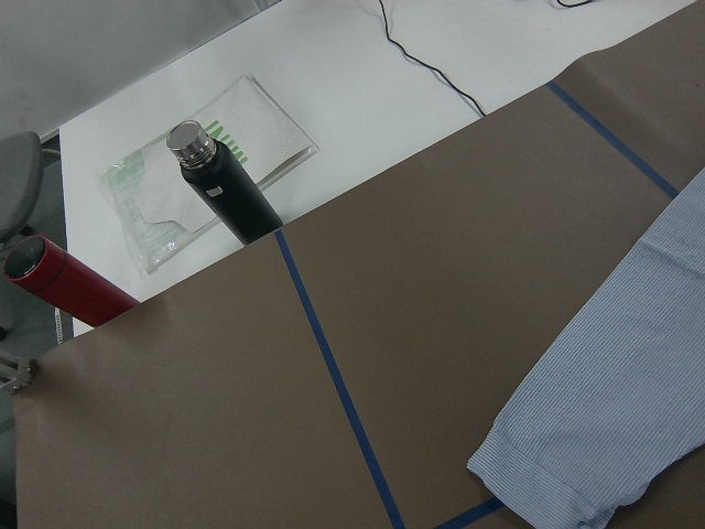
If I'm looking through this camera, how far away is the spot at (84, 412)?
The distance between the lens and the spot at (84, 412) is 61.7 cm.
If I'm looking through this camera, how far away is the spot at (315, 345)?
The distance between the lens and the spot at (315, 345) is 57.0 cm.
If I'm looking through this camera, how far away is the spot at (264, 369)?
The distance between the lens and the spot at (264, 369) is 57.4 cm.
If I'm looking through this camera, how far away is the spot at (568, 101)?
The distance between the lens and the spot at (568, 101) is 63.4 cm.
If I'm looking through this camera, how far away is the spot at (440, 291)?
The distance between the lens and the spot at (440, 291) is 55.9 cm.
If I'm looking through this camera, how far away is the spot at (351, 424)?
The distance between the lens and the spot at (351, 424) is 51.4 cm.
